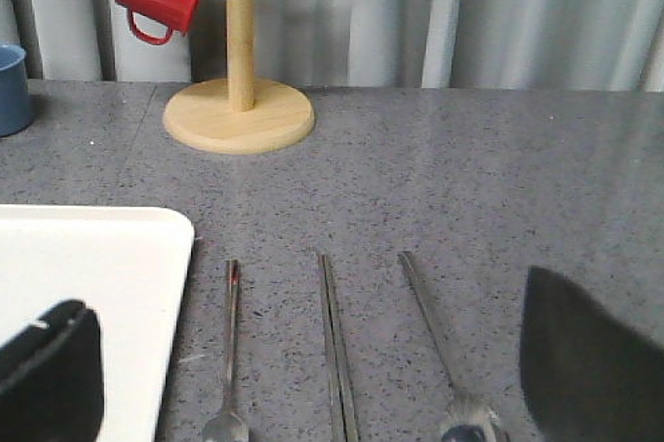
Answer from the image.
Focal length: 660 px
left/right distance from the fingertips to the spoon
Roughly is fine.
right by 86 mm

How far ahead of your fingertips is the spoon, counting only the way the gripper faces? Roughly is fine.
179 mm

